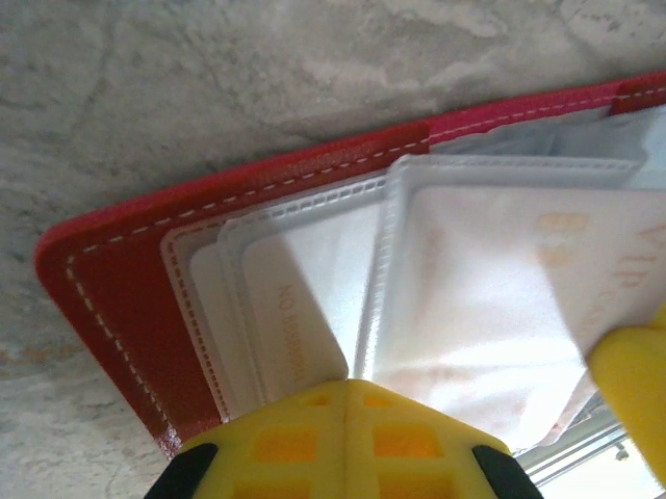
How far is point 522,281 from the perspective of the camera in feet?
0.262

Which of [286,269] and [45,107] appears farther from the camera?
[286,269]

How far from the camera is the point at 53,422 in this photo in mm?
74

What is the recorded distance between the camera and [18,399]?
6.8cm

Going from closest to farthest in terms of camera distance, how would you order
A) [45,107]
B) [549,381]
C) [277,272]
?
[45,107] → [277,272] → [549,381]

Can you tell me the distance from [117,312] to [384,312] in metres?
0.047

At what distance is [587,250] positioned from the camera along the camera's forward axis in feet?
0.250

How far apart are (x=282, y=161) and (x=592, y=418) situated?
10.75 inches

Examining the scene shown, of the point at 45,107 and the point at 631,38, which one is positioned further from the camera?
the point at 631,38

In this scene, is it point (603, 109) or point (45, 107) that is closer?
point (45, 107)

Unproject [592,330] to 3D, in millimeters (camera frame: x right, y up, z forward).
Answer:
(56, -17, 88)

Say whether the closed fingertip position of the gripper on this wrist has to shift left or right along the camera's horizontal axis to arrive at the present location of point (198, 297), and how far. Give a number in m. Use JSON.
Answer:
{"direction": "left", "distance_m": 0.024}

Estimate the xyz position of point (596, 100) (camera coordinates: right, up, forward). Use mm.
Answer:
(49, 28, 76)

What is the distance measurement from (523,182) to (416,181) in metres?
0.019

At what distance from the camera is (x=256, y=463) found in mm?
59

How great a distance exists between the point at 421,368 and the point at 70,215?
0.074 metres

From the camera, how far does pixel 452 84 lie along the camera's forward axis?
67 mm

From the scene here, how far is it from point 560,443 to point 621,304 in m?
0.213

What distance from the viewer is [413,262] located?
2.94 inches

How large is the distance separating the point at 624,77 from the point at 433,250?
0.185 feet

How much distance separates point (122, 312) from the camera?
62 millimetres

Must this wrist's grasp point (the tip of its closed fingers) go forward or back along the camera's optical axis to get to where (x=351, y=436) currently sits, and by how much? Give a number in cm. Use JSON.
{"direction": "back", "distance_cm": 2.7}

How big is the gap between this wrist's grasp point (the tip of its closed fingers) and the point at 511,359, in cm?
4.0

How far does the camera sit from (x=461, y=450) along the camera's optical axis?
0.062m

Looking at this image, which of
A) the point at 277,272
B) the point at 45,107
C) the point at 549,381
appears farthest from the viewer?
the point at 549,381

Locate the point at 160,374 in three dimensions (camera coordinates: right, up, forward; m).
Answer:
(-0.031, -0.022, 0.071)

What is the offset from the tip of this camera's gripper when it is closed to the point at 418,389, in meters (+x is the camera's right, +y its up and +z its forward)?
(0.018, 0.002, 0.004)
